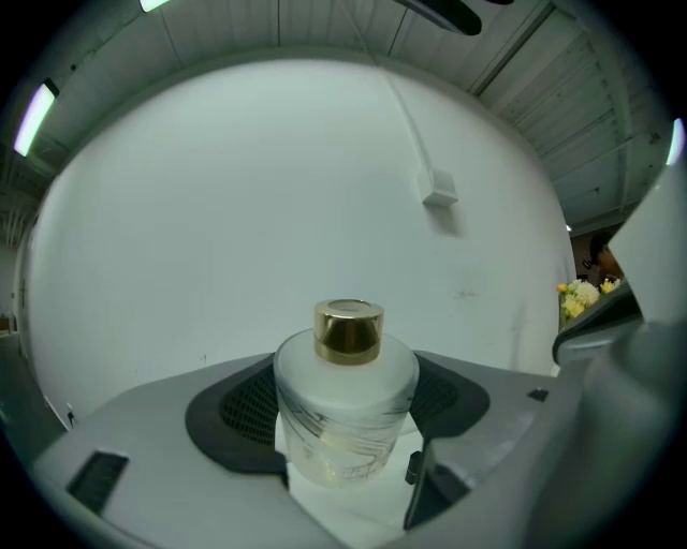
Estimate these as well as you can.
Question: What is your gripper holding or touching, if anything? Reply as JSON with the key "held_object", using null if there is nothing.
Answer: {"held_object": "frosted white container with a shiny gold top"}

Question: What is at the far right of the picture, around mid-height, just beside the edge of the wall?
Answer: Yellow and white flowers

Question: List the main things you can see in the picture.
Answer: Frosted container, gripper, white wall, wall-mounted box, ceiling lights, flowers

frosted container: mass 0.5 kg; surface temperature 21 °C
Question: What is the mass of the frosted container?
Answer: 0.5 kg

Question: please estimate depth for the spot at pixel (389, 281)
A rough figure will do.
Answer: Looks like 31 cm.

